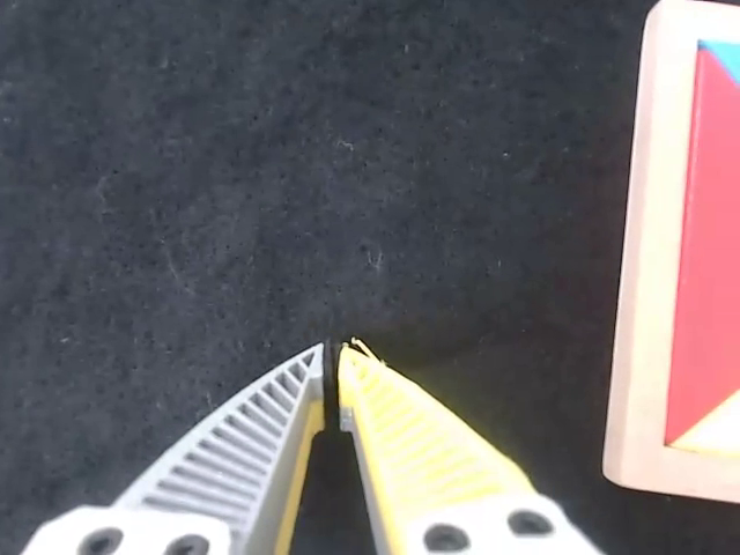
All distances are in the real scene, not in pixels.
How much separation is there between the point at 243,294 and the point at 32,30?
0.088 metres

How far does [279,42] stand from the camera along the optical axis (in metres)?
0.138

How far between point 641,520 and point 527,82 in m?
0.116

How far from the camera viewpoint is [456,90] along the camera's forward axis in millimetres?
137

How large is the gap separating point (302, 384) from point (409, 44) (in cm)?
9.1

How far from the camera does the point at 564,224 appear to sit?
13.6 cm

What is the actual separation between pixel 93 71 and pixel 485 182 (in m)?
0.105

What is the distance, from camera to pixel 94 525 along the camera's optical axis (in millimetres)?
70

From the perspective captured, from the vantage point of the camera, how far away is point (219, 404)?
0.132m

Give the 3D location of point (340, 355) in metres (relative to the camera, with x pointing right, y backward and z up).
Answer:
(-0.004, -0.128, -0.021)

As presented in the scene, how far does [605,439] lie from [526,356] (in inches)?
1.12

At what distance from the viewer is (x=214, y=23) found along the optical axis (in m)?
0.138

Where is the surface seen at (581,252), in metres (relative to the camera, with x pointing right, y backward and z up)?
(0.057, -0.136, 0.005)

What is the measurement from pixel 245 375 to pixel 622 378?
93 millimetres

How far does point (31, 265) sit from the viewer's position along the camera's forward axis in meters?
0.134

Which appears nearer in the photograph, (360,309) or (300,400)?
(300,400)

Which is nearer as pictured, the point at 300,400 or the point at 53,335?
the point at 300,400

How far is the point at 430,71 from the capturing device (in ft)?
0.451

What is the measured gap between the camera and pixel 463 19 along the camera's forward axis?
0.454 ft

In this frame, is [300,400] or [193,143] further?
[193,143]

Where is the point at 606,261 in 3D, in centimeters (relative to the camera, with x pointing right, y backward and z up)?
(6.4, -13.6, 0.2)
